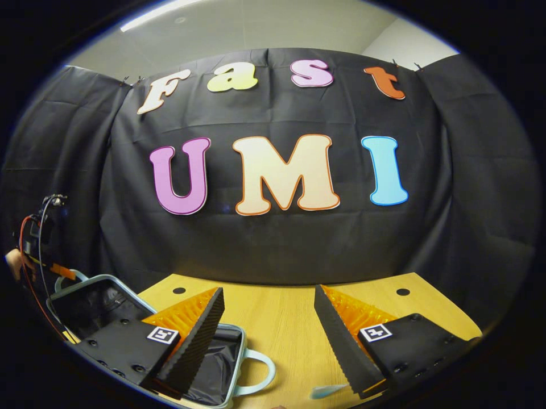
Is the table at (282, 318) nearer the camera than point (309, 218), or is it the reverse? Should be the table at (282, 318).
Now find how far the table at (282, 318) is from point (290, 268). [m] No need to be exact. Roughly 0.23 metres.
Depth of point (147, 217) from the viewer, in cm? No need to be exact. Around 64 centimetres.
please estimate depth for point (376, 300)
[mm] Estimated at 474 millimetres.
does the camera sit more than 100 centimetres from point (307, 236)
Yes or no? no
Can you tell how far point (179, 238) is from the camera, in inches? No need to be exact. Estimated at 25 inches.
